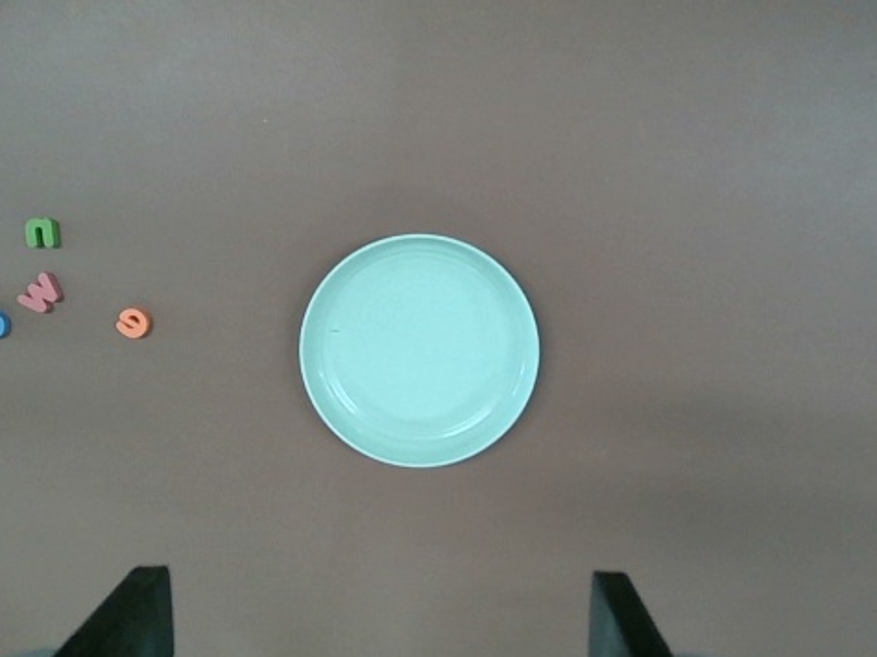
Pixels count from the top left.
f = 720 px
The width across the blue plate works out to 19.9 cm.
